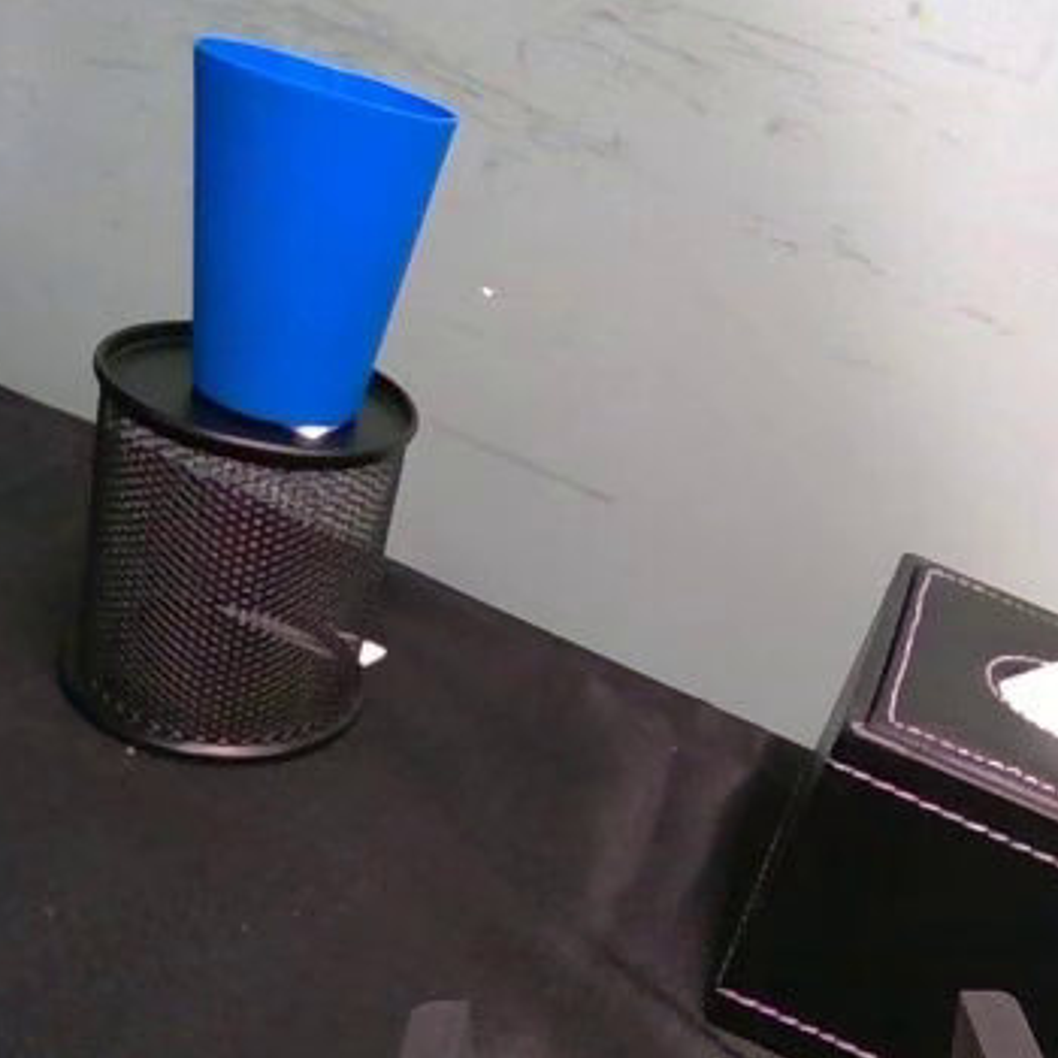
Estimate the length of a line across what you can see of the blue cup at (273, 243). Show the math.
Actual span ≈ 9.3 cm
Edges: (219, 407), (332, 69)
Apparent span = sqrt((332 - 219)^2 + (407 - 69)^2) = 356 px
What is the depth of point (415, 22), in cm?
65.3
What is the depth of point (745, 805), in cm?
38.8
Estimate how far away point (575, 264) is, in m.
0.673
